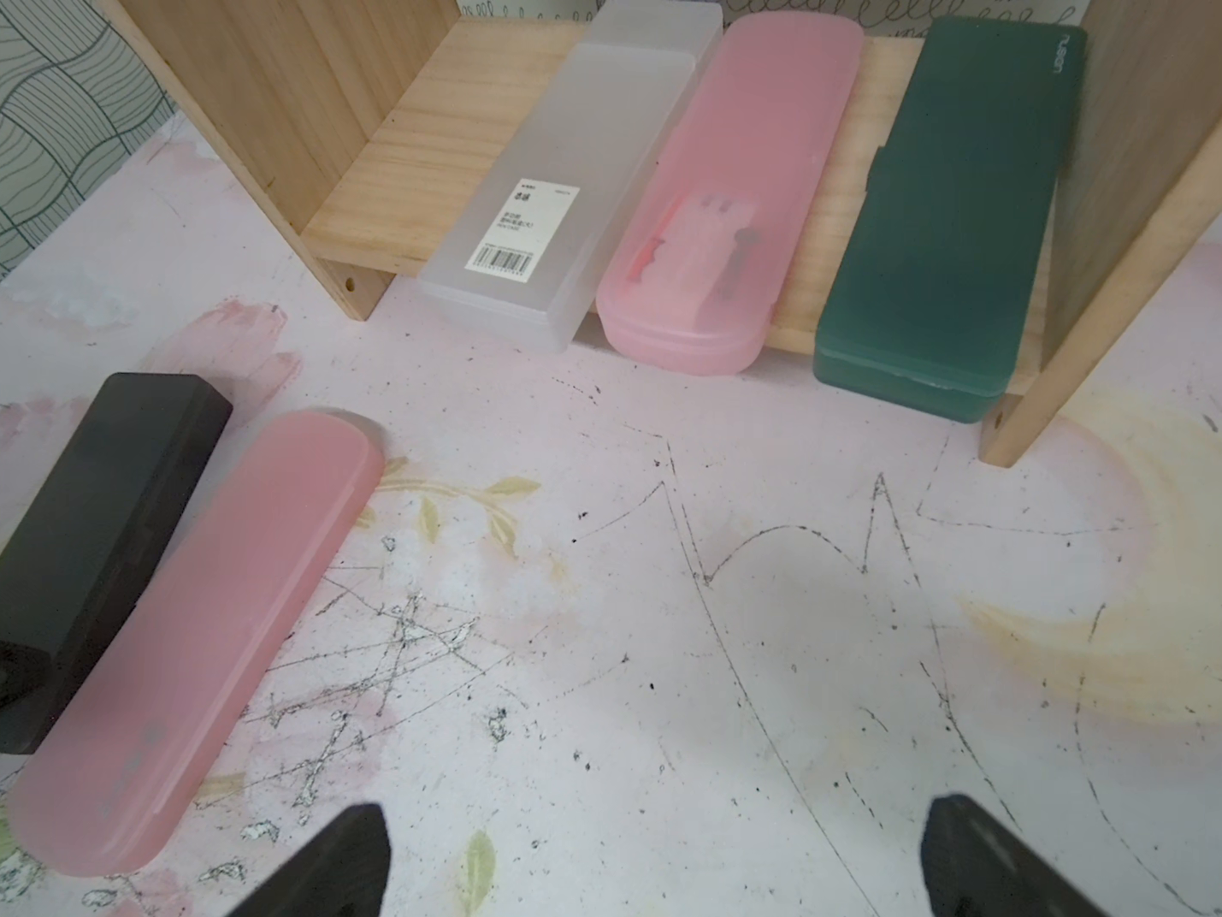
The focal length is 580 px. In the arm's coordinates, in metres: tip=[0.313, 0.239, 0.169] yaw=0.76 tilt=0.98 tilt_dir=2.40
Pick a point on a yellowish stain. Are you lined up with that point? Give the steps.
Yellowish stain: pixel (1196, 647)
Where the gripper would land, going straight down: (695, 842)
Offset right in the image ≈ 0.209 m
Offset up in the image ≈ 0.066 m
Image right, in the arm's axes = (cos(yaw), sin(yaw)) = (cos(0.76), sin(0.76)) = (0.725, 0.689)
Image up, in the arm's axes = (-sin(yaw), cos(yaw)) = (-0.689, 0.725)
Move = offset right × image right + offset up × image up = 0.209 × (0.725, 0.689) + 0.066 × (-0.689, 0.725) = (0.106, 0.192) m
Goal = tip + move = (0.313, 0.239) + (0.106, 0.192) = (0.419, 0.431) m
Distance to move = √(0.106² + 0.192²) = 0.219 m
Lined up (within 0.02 m)? 0.219 ≥ 0.02, so no
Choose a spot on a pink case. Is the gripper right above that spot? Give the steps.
Pink case: pixel (113, 775)
Where the gripper would land, going straight down: (695, 842)
Offset right in the image ≈ -0.253 m
Offset up in the image ≈ 0.023 m
Image right, in the arm's axes = (cos(yaw), sin(yaw)) = (cos(0.76), sin(0.76)) = (0.725, 0.689)
Image up, in the arm's axes = (-sin(yaw), cos(yaw)) = (-0.689, 0.725)
Move = offset right × image right + offset up × image up = -0.253 × (0.725, 0.689) + 0.023 × (-0.689, 0.725) = (-0.199, -0.158) m
Goal = tip + move = (0.313, 0.239) + (-0.199, -0.158) = (0.114, 0.081) m
Distance to move = √((-0.199)² + (-0.158)²) = 0.254 m
Lined up (within 0.02 m)? 0.254 ≥ 0.02, so no
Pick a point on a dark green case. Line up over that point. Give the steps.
Dark green case: pixel (923, 318)
Where the gripper would land, going straight down: (695, 842)
Offset right in the image ≈ 0.094 m
Offset up in the image ≈ 0.157 m
Image right, in the arm's axes = (cos(yaw), sin(yaw)) = (cos(0.76), sin(0.76)) = (0.725, 0.689)
Image up, in the arm's axes = (-sin(yaw), cos(yaw)) = (-0.689, 0.725)
Move = offset right × image right + offset up × image up = 0.094 × (0.725, 0.689) + 0.157 × (-0.689, 0.725) = (-0.040, 0.179) m
Goal = tip + move = (0.313, 0.239) + (-0.040, 0.179) = (0.273, 0.418) m
Distance to move = √((-0.040)² + 0.179²) = 0.183 m
Lined up to begin with (within 0.02 m)? 0.183 ≥ 0.02, so no
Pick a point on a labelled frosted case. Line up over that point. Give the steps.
Labelled frosted case: pixel (512, 272)
Where the gripper would land, going straight down: (695, 842)
Offset right in the image ≈ -0.067 m
Offset up in the image ≈ 0.198 m
Image right, in the arm's axes = (cos(yaw), sin(yaw)) = (cos(0.76), sin(0.76)) = (0.725, 0.689)
Image up, in the arm's axes = (-sin(yaw), cos(yaw)) = (-0.689, 0.725)
Move = offset right × image right + offset up × image up = -0.067 × (0.725, 0.689) + 0.198 × (-0.689, 0.725) = (-0.185, 0.097) m
Goal = tip + move = (0.313, 0.239) + (-0.185, 0.097) = (0.128, 0.336) m
Distance to move = √((-0.185)² + 0.097²) = 0.209 m
Lined up to begin with (within 0.02 m)? 0.209 ≥ 0.02, so no
